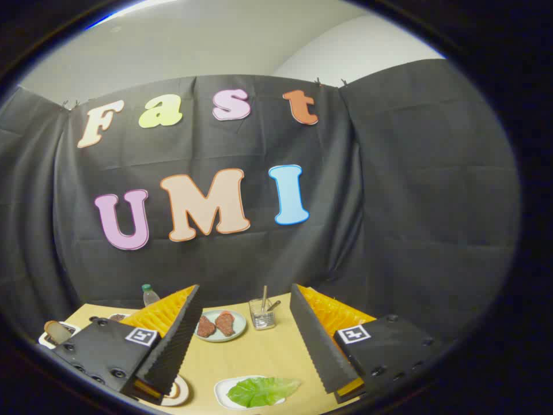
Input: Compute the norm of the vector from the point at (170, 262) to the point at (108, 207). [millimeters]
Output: roughly 422 millimeters
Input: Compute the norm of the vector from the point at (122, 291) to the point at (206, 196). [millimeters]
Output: roughly 700 millimeters
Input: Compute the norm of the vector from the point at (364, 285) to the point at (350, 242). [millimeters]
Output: roughly 316 millimeters
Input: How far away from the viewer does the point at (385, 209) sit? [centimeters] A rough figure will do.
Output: roughly 83 centimeters
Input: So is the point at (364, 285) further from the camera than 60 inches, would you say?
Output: no
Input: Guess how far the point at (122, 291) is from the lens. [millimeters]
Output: roughly 600 millimeters
